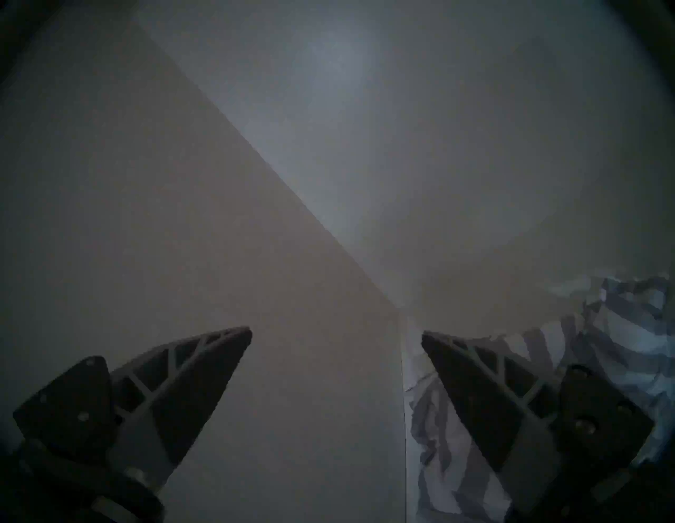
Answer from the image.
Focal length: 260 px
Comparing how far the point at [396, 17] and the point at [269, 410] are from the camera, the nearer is the point at [269, 410].
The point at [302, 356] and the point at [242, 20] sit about 20 in from each other.
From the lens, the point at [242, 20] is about 13 in away.
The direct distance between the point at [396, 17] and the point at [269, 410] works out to 20 in.
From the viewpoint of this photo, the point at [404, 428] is 14 in away.
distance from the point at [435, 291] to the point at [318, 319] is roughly 11 in
